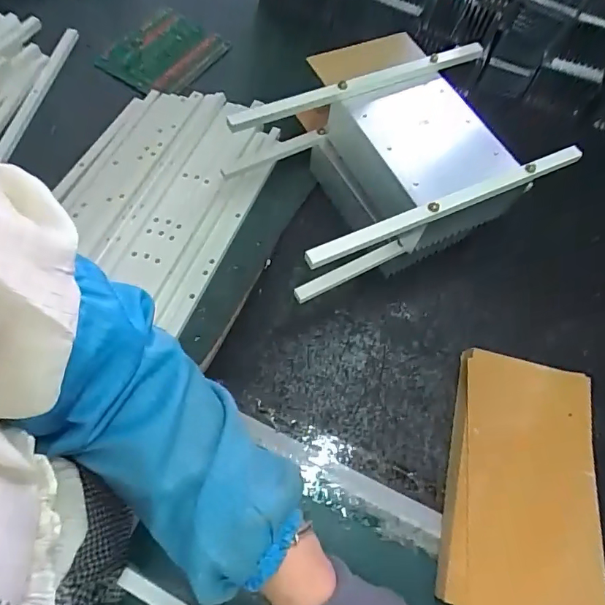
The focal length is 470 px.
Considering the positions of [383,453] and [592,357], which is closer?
[383,453]

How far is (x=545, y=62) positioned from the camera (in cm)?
63.5

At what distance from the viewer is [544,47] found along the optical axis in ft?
2.031

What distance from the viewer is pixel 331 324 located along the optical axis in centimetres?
49.7

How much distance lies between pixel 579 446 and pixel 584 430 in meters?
0.017

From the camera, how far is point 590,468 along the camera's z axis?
1.446 feet

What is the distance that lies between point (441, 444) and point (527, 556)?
114mm

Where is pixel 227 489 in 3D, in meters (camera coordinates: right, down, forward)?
(-0.044, 0.111, 0.279)

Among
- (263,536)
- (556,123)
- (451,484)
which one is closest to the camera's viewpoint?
(263,536)

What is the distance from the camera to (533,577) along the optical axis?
401 millimetres

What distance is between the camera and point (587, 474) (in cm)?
43.8

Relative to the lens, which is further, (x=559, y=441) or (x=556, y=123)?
(x=556, y=123)

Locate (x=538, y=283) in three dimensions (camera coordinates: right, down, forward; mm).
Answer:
(268, -21, 534)

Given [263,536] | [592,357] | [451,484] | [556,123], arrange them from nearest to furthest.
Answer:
[263,536], [451,484], [592,357], [556,123]

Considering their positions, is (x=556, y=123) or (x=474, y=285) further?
(x=556, y=123)

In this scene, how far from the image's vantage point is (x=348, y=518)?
425 mm

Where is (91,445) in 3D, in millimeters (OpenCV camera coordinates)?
(-125, 85, 279)

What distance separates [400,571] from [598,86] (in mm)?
655

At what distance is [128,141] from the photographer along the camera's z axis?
558 millimetres

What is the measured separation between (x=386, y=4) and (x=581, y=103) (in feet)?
1.012

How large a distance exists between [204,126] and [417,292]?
0.324 m

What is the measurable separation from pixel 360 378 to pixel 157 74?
487 millimetres

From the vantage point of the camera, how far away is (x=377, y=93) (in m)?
0.499
